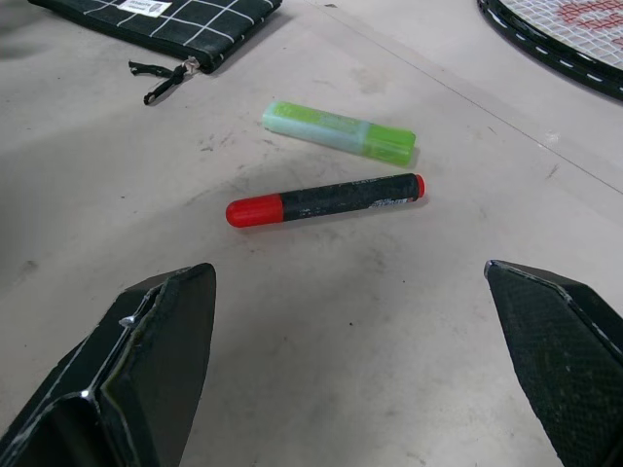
Looking from the camera, how much further away is the point at <151, 122> than the point at <594, 391>? Reply in plain English.
The gap is 206 millimeters.
What's the distance from my viewpoint to the point at <242, 145>? Reply in plain English.
Looks like 260 millimeters.
camera to the point at <317, 371> longer than camera to the point at <238, 267>?
No
distance the point at <317, 371> and the point at <238, 267>
Reply in plain English.
Roughly 69 millimeters in a straight line.
Tell me: the point at <543, 352> or the point at <99, 104>, which is nearer the camera? Reply in plain English.
Pretty sure it's the point at <543, 352>.
What is the true 3D distance from the point at <99, 104> to the point at <151, 122>? Reply in plain English.
Straight line: 44 millimeters.
Can you measure the point at <543, 352> to the point at <242, 145>? Reply in plain English.
They're about 221 millimeters apart.
